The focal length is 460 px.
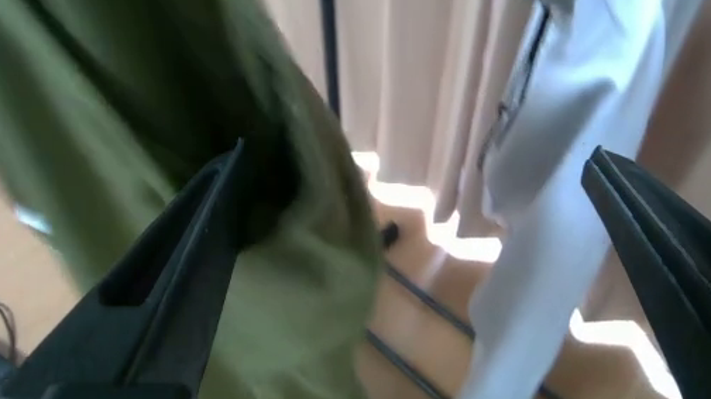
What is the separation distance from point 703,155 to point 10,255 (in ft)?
5.19

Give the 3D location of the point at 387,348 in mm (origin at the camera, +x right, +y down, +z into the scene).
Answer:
(70, 317, 982)

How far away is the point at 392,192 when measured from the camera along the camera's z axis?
1.23 meters

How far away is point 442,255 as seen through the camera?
1.10 meters

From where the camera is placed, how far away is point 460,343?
97.4cm

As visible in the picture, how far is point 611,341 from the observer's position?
36.52 inches

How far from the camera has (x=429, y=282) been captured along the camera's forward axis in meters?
1.08

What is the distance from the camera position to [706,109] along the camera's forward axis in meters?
0.53

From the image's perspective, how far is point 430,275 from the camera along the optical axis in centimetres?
108.6

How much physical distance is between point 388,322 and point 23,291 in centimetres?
94.1

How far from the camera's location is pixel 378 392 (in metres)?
0.94

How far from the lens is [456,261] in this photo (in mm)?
1093

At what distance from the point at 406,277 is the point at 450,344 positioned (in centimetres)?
18.7

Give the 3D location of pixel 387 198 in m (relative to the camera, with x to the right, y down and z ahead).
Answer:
(0.087, -0.003, 1.220)

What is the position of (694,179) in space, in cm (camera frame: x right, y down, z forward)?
(46.9, -2.7, 59.8)

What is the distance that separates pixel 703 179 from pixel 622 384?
492 mm

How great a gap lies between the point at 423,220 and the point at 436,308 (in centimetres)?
24.2
